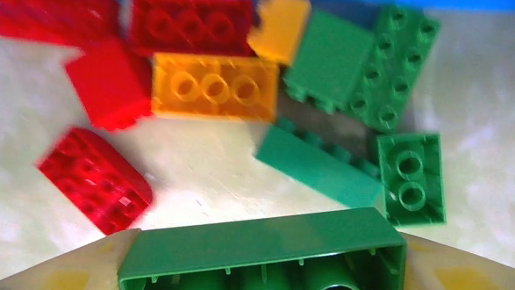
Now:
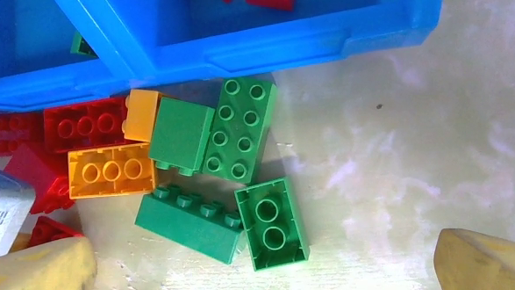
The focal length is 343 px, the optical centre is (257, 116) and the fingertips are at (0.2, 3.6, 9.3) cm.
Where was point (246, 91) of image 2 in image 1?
[413, 27]
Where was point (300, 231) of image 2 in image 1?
[443, 192]
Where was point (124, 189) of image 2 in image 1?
[230, 113]
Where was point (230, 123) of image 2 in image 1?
[386, 60]
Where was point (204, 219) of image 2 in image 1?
[344, 163]
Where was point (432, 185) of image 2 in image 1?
out of view
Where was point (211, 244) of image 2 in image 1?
[346, 192]
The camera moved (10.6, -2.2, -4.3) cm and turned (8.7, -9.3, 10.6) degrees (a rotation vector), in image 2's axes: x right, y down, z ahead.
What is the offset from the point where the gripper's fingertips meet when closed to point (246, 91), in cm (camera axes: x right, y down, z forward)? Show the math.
Match in image 1: (413, 27)
Lens distortion: small
With the camera's turn undone = (413, 27) rotated by (-8.7, 9.3, -10.6) degrees = (463, 42)
Shift in x = 463 - 246 = 217 px
Pixels from centre = 463 - 257 = 206 px
Depth = (focal length × move right - pixels from centre × move ahead) / shift = (343 × 10.6 - 206 × (-4.3)) / 217 = (3635.8 - (-885.8)) / 217 = 4521.6 / 217 = 20.8 cm
Right of the camera = (x - centre x) × depth / focal length = (246 - 257) × 20.8 / 343 = -0.7 cm
Down from the camera = (y - centre y) × depth / focal length = (91 - 116) × 20.8 / 343 = -1.5 cm
Offset = (right, down, depth) - fingertips = (-0.7, -1.5, 20.8) - (0.2, 3.6, 9.3) = (-0.9, -5.1, 11.5) cm
Is that point where the fingertips would close? no
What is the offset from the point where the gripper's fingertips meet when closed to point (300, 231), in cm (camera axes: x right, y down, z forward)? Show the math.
Match in image 1: (443, 192)
Lens distortion: small
With the camera's turn undone = (443, 192) rotated by (-8.7, 9.3, -10.6) degrees = (551, 214)
Shift in x = 551 - 300 = 251 px
Pixels from centre = 551 - 257 = 294 px
Depth = (focal length × move right - pixels from centre × move ahead) / shift = (343 × 10.6 - 294 × (-4.3)) / 251 = (3635.8 - (-1264.2)) / 251 = 4900 / 251 = 19.5 cm
Right of the camera = (x - centre x) × depth / focal length = (300 - 257) × 19.5 / 343 = 2.4 cm
Down from the camera = (y - centre y) × depth / focal length = (231 - 116) × 19.5 / 343 = 6.5 cm
Offset = (right, down, depth) - fingertips = (2.4, 6.5, 19.5) - (0.2, 3.6, 9.3) = (2.2, 2.9, 10.2) cm
Is that point where the fingertips would close? no
